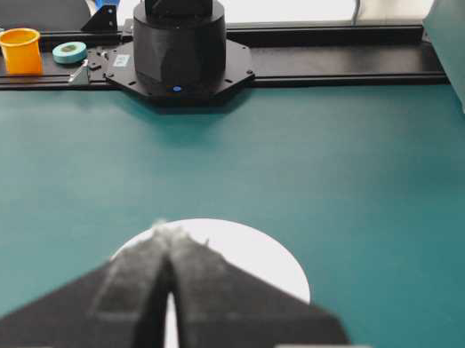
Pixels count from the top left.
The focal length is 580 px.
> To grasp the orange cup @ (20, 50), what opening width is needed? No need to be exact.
Maybe 5 centimetres.
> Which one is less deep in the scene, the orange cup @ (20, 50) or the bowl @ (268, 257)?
The bowl.
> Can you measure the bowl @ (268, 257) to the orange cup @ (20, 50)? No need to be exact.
~54 centimetres
